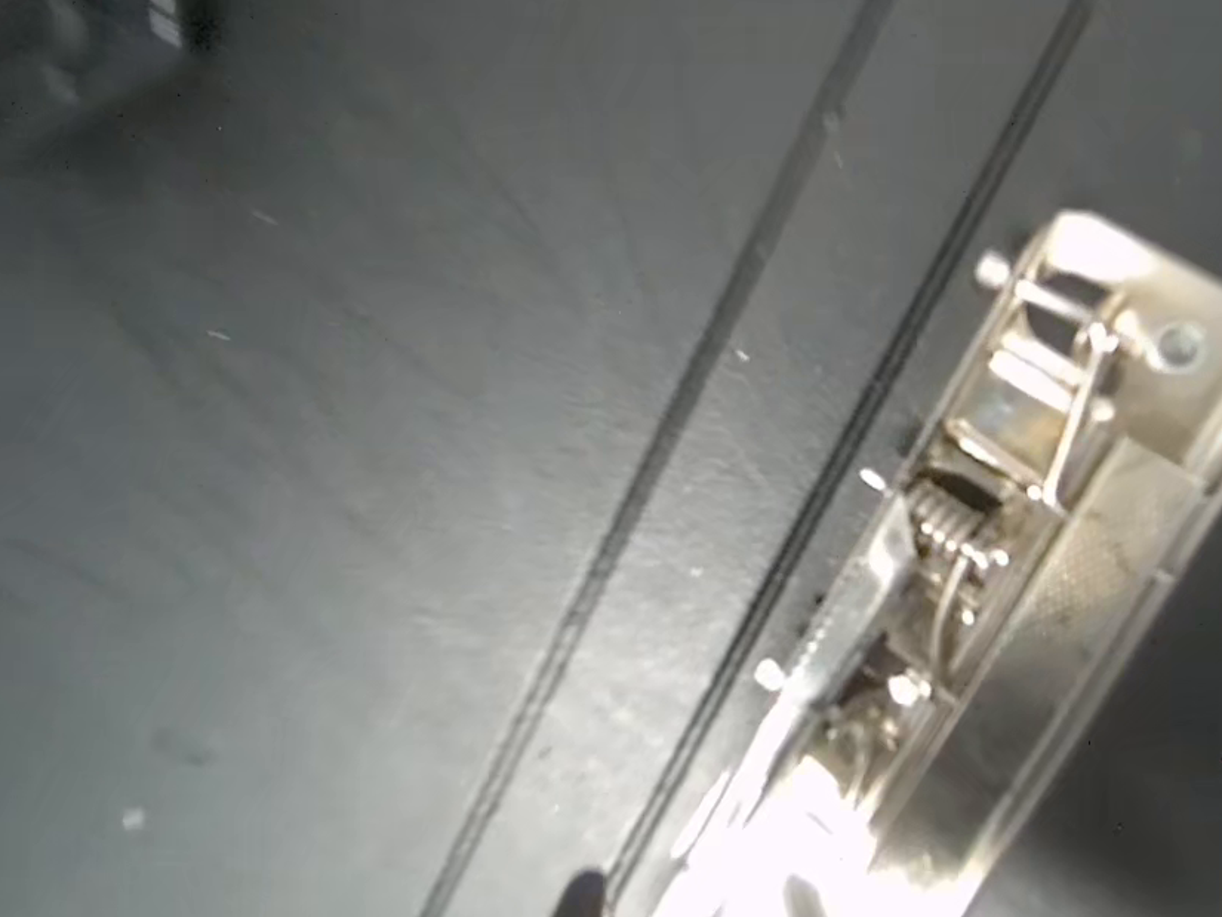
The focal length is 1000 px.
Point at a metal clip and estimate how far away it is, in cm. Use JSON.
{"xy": [1124, 379], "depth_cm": 10.3}
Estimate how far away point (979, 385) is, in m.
0.11
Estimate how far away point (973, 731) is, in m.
0.11
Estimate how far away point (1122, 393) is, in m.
0.10
